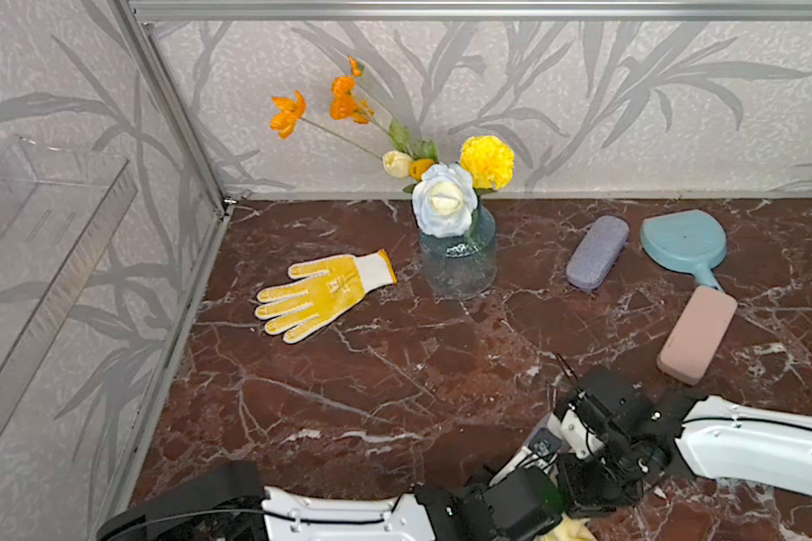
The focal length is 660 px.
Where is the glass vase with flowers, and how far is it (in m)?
(455, 222), 0.780 m
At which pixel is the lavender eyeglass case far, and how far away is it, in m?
(602, 243), 1.123 m
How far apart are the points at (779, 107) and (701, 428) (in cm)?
73.4
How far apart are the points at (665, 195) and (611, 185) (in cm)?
10.5
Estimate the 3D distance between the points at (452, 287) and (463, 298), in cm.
2.9
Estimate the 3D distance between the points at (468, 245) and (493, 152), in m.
0.195
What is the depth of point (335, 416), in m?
0.960
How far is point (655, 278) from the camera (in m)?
1.118
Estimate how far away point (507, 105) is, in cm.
112.6
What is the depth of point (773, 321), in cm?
105.8
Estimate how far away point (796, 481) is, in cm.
54.4
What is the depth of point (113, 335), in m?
0.958
